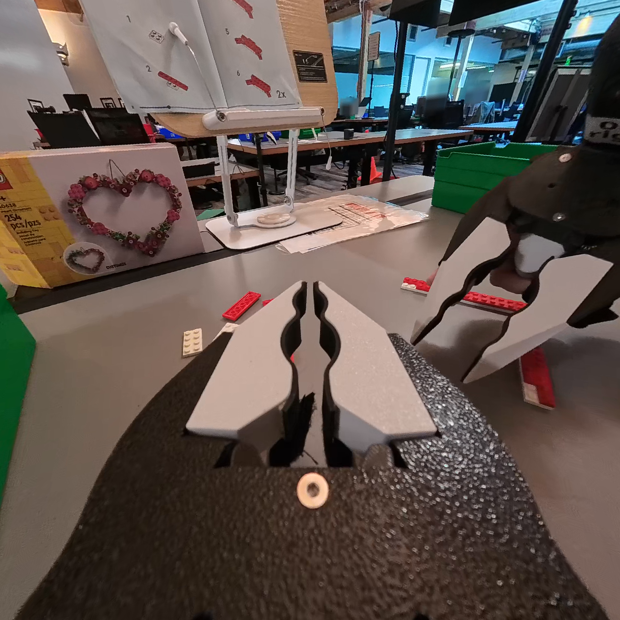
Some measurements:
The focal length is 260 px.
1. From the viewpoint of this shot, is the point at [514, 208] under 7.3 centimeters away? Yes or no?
No
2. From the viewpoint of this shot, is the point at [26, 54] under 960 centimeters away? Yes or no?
Yes
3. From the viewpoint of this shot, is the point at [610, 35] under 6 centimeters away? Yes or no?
No
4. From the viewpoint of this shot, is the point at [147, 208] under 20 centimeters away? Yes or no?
No
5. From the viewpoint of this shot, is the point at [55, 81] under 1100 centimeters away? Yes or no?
Yes
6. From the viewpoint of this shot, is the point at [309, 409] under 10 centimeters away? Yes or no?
No
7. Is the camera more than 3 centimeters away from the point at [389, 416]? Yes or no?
Yes
